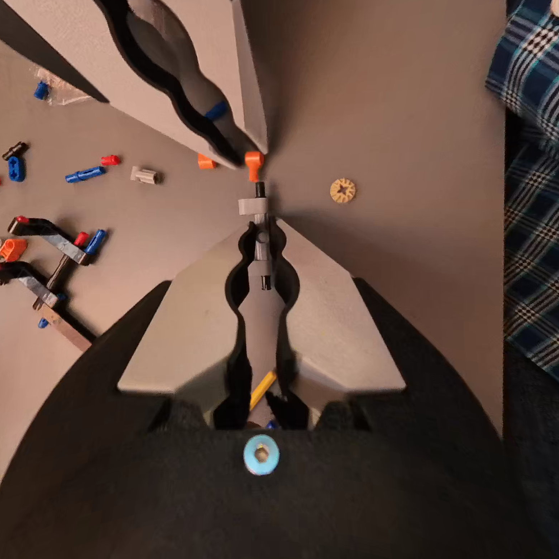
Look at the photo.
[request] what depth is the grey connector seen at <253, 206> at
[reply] Close to 143 millimetres.
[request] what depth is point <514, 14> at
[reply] Close to 105 millimetres.
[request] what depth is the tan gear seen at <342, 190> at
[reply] Close to 150 millimetres.
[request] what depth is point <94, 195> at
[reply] Close to 167 millimetres.
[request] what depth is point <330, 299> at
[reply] Close to 89 millimetres.
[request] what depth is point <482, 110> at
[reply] Close to 139 millimetres.
